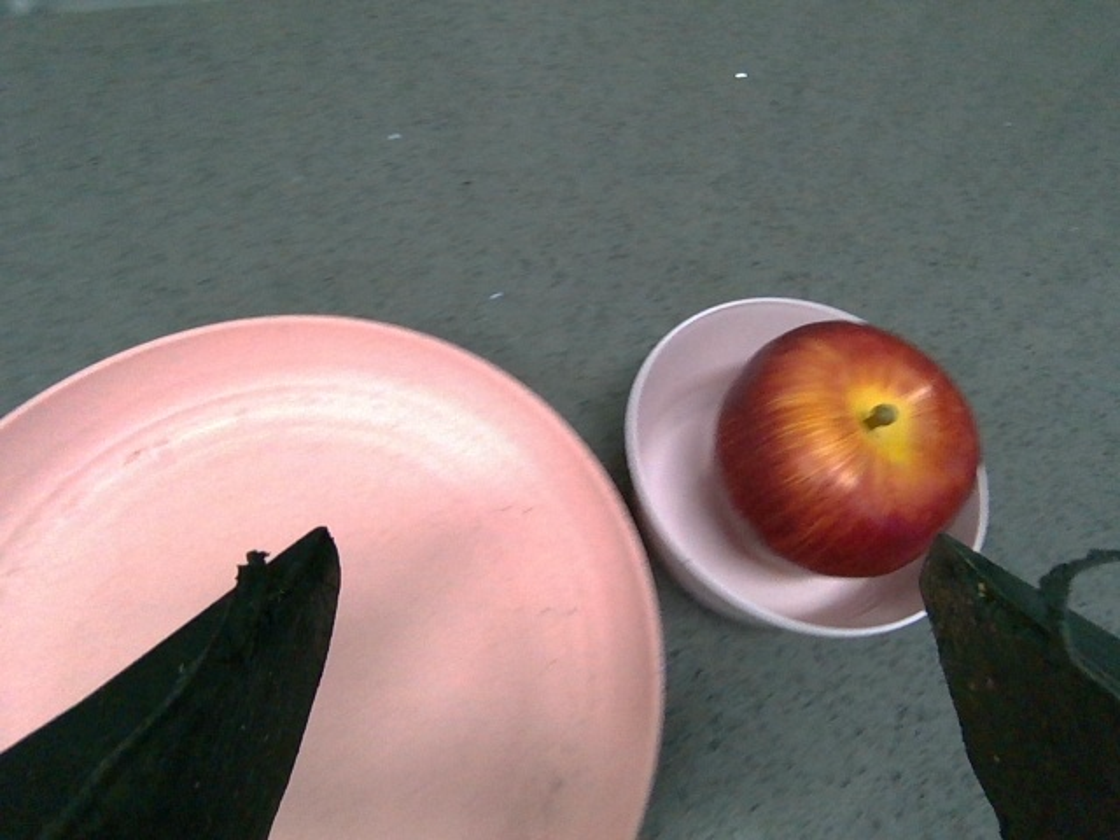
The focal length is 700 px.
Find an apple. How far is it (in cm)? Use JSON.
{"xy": [846, 436], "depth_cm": 19.3}
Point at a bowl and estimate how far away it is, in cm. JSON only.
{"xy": [667, 455], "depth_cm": 25.1}
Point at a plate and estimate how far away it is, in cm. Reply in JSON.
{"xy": [487, 704], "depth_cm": 21.2}
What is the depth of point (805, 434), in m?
0.195
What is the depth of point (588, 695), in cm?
21.0
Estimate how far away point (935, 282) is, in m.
0.333
